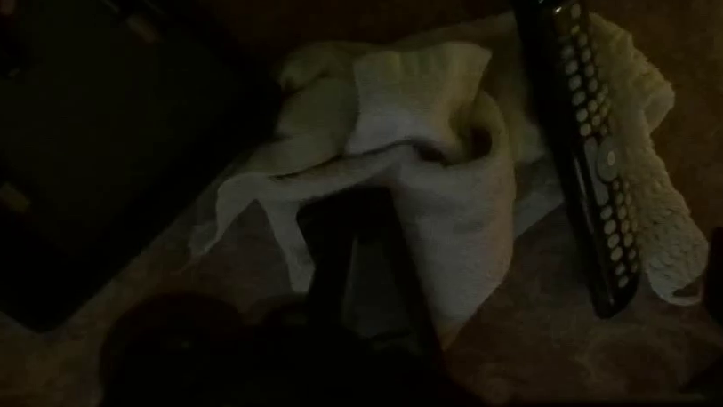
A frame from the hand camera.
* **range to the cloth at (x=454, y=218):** 315 mm.
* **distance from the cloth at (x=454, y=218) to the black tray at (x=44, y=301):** 207 mm.
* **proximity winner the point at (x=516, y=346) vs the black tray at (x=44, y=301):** The black tray at (x=44, y=301).
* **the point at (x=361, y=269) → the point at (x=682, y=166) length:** 213 mm.
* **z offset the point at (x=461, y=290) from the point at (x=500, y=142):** 60 mm.
